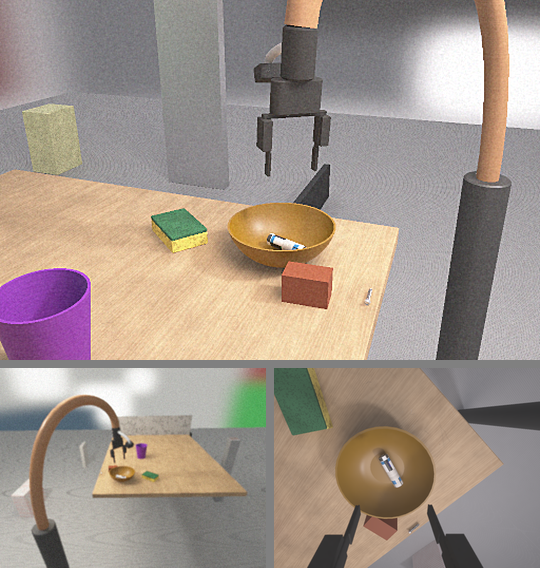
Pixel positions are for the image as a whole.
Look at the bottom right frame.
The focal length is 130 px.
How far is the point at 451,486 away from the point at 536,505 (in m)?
1.634

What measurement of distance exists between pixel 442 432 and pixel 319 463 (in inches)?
9.38

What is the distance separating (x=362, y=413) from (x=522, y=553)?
7.335 ft

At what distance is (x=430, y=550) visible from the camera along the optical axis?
1.476m

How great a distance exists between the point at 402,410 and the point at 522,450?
1.361m

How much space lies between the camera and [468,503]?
1.374m

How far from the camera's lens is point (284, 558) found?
333 millimetres

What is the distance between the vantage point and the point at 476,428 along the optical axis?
1.115m

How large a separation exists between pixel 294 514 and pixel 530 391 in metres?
1.507

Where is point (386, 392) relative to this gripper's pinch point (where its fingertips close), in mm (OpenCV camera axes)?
(-20, -163, 74)

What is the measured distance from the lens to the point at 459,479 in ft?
0.913

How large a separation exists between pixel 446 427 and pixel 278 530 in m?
0.450

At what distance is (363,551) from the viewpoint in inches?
13.27

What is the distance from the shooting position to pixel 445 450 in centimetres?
25.4

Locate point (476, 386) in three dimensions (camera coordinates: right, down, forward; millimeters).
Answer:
(478, -571, 1007)

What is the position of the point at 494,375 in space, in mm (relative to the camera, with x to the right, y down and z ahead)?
(586, -632, 992)

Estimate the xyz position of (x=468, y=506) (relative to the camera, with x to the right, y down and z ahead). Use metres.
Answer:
(0.585, 0.374, 1.385)

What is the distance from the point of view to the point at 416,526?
0.309 m

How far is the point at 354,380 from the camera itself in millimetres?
201
